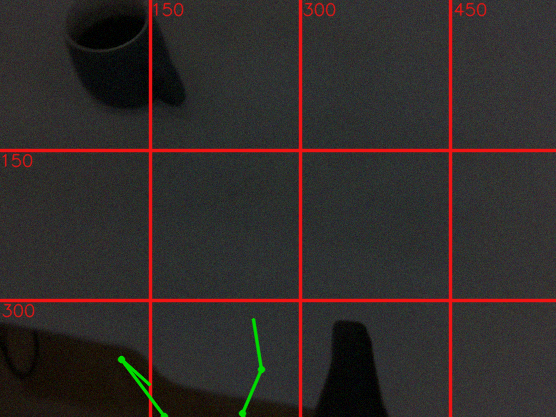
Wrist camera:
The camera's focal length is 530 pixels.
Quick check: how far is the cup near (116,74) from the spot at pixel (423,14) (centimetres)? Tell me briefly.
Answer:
Best guess: 35.4 centimeters.
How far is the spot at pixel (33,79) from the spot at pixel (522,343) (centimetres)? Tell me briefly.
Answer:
Close to 55.5 centimeters.
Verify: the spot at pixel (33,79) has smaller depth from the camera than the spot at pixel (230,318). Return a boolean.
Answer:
False
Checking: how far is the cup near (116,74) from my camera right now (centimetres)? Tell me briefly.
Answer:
It's roughly 50.9 centimeters from the lens.
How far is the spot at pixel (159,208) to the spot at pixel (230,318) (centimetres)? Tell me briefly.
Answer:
It's about 13.0 centimeters.
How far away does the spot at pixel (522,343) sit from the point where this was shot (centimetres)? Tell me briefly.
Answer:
Estimated at 47.0 centimeters.
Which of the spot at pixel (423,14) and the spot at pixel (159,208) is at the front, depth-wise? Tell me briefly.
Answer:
The spot at pixel (159,208) is closer to the camera.
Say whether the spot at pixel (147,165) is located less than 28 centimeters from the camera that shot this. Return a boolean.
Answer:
False
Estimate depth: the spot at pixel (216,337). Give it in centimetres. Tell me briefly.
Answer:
47.0 centimeters.
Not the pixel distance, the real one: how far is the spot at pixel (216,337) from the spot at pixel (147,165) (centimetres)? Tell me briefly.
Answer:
Straight line: 19.0 centimeters.
